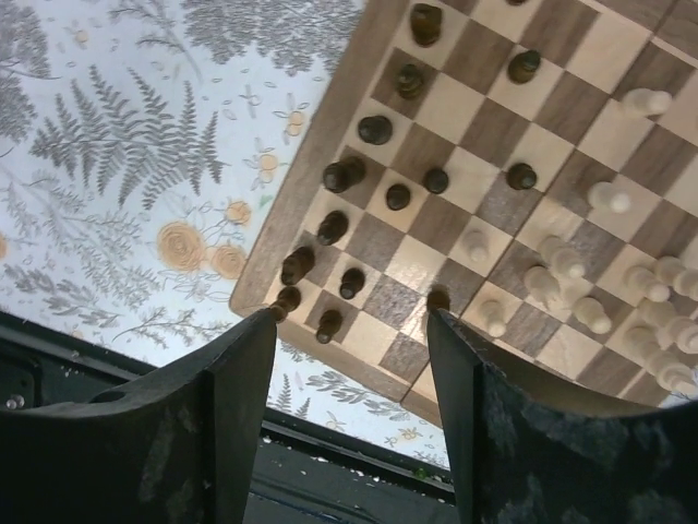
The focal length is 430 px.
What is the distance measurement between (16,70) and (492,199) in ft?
1.146

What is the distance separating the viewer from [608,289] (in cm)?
26.2

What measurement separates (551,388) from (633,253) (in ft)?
0.719

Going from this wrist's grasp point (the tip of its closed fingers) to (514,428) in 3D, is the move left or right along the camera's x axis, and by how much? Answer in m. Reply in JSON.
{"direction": "right", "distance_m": 0.029}

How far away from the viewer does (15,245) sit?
0.353 meters

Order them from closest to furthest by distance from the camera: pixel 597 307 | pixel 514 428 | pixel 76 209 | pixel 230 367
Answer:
pixel 514 428 < pixel 230 367 < pixel 597 307 < pixel 76 209

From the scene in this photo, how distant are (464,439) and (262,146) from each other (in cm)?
24.7

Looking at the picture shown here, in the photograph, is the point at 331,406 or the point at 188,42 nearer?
the point at 188,42

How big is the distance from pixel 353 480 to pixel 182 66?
351 millimetres

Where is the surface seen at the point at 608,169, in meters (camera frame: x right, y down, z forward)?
(0.146, -0.055, 0.242)

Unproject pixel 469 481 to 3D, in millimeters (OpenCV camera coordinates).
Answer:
(27, 50, 99)

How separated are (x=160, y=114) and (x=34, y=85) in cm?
10.1

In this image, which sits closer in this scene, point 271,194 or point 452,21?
point 452,21

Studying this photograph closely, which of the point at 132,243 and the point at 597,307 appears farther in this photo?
the point at 132,243

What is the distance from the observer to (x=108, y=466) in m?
0.054

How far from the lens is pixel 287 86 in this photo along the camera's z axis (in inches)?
11.10

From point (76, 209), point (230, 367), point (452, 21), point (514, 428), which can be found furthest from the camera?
point (76, 209)

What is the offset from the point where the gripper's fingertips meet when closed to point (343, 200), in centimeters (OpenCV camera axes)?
(-0.5, -6.2, 12.4)

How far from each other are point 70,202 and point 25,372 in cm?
17.0

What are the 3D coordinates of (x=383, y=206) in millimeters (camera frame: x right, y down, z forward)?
(19, -38, 270)

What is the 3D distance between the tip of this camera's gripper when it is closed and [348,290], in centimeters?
11.2

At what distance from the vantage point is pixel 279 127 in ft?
0.953

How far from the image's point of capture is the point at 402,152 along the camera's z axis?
258 mm

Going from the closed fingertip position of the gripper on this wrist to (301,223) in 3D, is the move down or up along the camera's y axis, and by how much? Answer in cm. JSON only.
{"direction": "up", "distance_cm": 4.8}

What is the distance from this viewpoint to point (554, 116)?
0.783 ft

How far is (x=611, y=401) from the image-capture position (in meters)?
0.073

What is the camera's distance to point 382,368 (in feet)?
0.993
